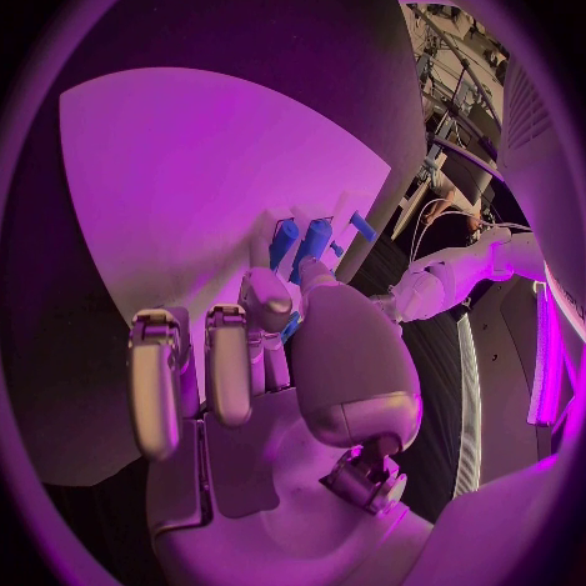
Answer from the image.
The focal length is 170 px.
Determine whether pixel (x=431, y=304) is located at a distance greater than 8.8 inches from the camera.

Yes.

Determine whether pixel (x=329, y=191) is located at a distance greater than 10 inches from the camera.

No.

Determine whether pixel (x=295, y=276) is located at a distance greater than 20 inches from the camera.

No.

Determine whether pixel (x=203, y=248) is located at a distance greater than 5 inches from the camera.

No.

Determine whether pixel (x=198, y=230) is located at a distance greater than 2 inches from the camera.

Yes.

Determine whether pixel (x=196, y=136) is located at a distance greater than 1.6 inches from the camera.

Yes.

